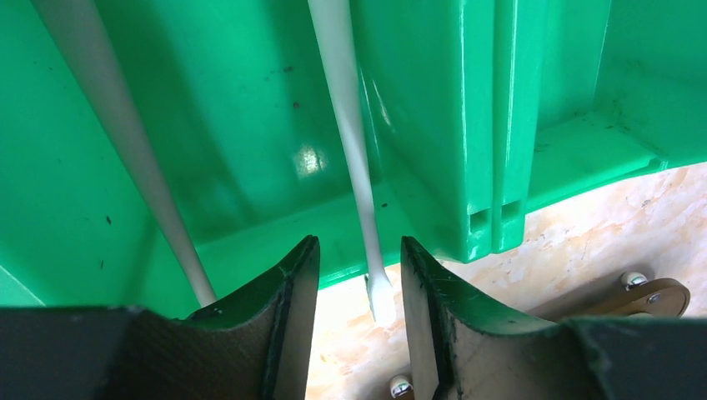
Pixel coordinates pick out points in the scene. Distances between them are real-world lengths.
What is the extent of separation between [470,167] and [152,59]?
114 mm

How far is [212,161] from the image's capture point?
0.495ft

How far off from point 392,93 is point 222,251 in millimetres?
104

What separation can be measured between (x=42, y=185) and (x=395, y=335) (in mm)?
228

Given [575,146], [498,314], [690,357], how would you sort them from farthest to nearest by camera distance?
[575,146] → [498,314] → [690,357]

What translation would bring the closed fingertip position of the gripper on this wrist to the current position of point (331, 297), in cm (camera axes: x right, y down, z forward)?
(-1.7, 4.0, 7.1)

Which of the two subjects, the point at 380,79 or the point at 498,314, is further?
the point at 380,79

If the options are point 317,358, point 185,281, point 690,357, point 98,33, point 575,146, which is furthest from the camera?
point 317,358

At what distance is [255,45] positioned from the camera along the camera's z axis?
0.434 feet

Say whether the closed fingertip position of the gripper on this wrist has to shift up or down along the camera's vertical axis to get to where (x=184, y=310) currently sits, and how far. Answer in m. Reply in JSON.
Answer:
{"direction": "down", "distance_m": 0.021}

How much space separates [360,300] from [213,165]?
0.416 feet

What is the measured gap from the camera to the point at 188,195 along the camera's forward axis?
15.6 centimetres

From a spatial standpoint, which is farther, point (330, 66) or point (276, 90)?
point (276, 90)

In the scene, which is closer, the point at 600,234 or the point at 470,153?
the point at 470,153

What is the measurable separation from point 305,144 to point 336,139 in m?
0.014

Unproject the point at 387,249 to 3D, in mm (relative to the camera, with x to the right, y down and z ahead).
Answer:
(11, 20, 147)

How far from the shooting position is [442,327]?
0.072 metres

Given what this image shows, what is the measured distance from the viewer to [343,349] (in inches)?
9.94

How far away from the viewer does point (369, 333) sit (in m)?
0.251

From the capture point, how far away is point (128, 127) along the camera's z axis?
0.365 feet

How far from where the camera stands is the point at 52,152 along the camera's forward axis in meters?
0.091

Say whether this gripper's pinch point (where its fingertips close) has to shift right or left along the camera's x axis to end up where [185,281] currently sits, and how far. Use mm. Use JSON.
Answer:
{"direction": "left", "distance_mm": 65}

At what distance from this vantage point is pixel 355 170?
0.418ft

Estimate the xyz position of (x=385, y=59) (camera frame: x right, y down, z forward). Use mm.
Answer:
(8, -44, 112)

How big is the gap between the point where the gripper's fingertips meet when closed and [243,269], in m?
0.051

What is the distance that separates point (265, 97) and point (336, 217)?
0.060 metres

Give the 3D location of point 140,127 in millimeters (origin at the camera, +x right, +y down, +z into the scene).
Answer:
(-70, -23, 114)
